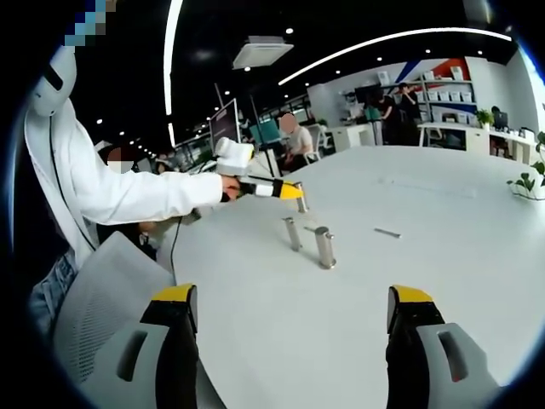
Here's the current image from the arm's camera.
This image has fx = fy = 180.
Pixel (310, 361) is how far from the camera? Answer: About 5.3 in from the camera.
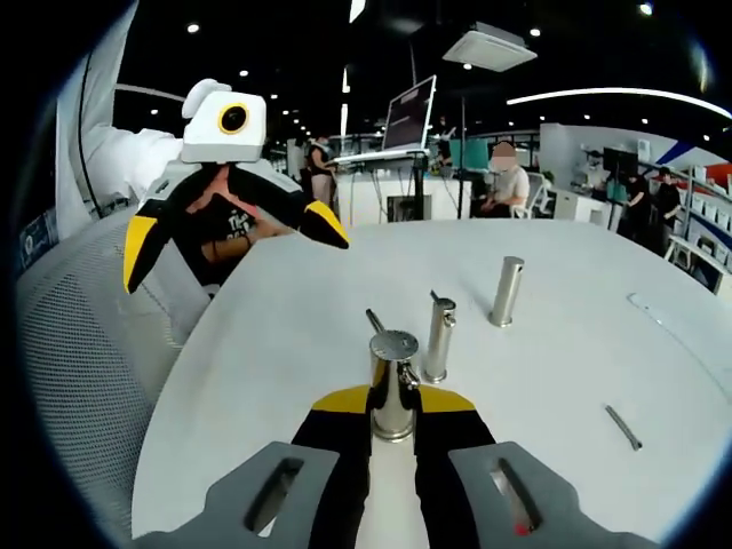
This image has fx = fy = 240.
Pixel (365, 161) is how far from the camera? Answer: About 22.5 in from the camera.
